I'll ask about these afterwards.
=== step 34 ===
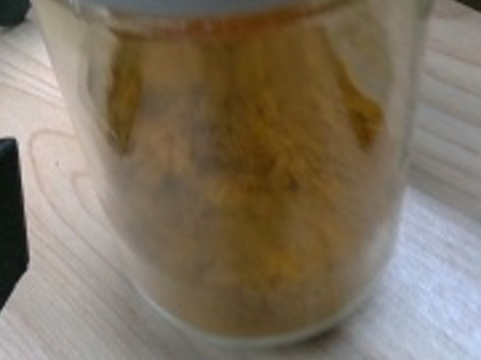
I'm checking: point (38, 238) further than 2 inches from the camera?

Yes.

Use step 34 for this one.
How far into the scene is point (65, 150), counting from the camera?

5.6 inches.

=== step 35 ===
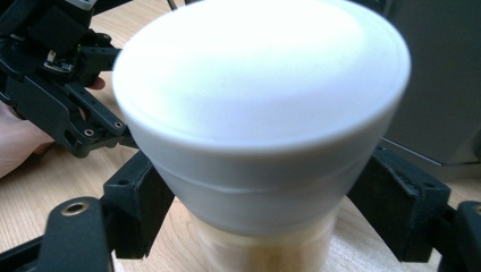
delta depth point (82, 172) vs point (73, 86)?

1.3 inches.

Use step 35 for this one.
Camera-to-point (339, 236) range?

5.1 inches.

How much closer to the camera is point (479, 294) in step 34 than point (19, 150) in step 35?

1.0 inches.

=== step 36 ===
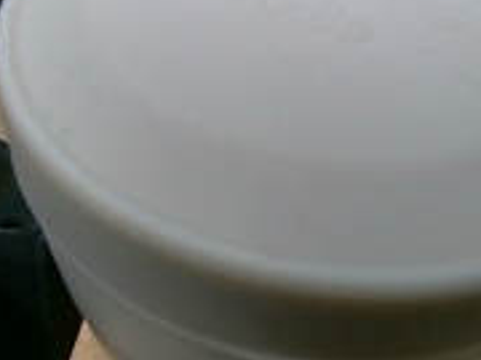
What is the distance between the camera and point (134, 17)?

2.4 inches.

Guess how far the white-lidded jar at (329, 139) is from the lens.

2.1 inches.

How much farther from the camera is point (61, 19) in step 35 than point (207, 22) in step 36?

2.5 inches.

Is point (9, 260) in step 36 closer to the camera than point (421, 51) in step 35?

Yes.

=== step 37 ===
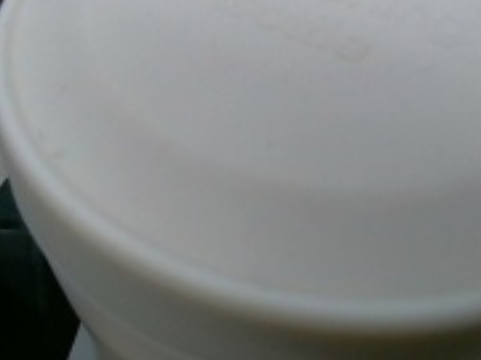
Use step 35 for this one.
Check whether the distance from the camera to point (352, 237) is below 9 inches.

Yes.

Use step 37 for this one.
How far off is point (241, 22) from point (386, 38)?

0.6 inches.

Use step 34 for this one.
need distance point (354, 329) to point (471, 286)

1.0 inches.

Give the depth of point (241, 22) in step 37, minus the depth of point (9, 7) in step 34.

-3.5 inches.

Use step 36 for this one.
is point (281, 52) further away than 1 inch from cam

Yes.

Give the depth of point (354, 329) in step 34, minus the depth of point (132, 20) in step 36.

2.2 inches.

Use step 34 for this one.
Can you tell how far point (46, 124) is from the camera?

5.7 inches.

